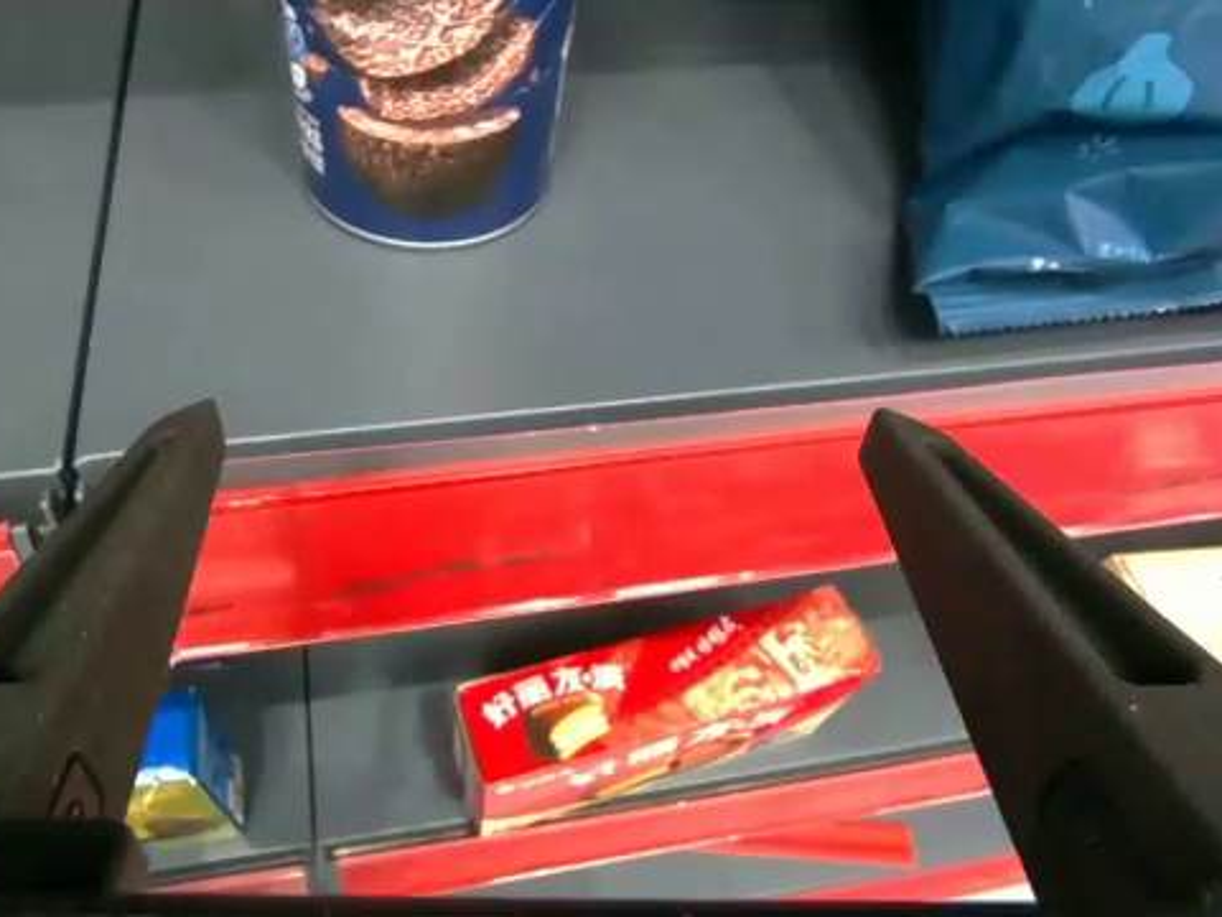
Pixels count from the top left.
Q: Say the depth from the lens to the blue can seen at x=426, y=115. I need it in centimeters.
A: 19
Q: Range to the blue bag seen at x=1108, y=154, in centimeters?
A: 18
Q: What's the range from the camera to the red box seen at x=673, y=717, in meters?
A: 0.45
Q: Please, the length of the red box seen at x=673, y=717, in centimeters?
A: 24
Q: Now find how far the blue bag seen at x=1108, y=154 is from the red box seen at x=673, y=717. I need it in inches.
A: 14
